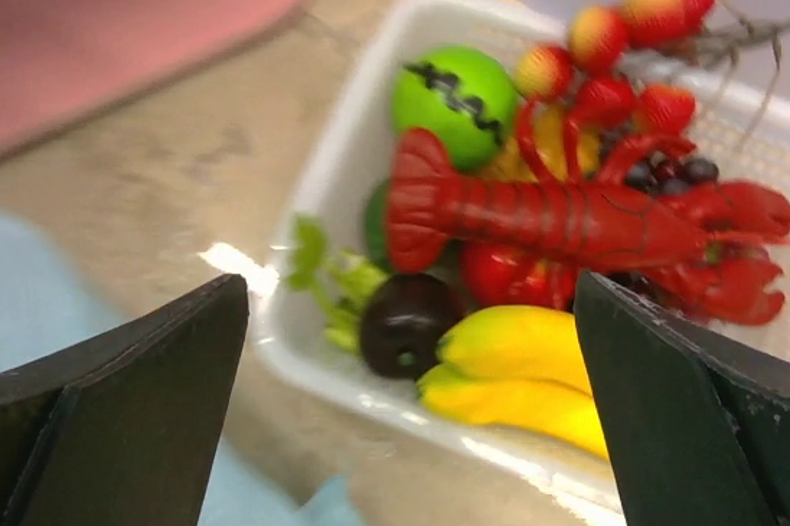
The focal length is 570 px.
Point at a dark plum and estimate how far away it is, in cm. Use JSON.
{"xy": [402, 322], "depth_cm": 29.8}
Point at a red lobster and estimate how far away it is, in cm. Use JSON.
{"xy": [547, 214], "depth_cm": 30.1}
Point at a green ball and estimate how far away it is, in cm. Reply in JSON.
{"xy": [453, 105], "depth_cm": 32.7}
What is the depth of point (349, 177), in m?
0.340
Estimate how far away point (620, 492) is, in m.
0.117
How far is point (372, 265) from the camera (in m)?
0.352
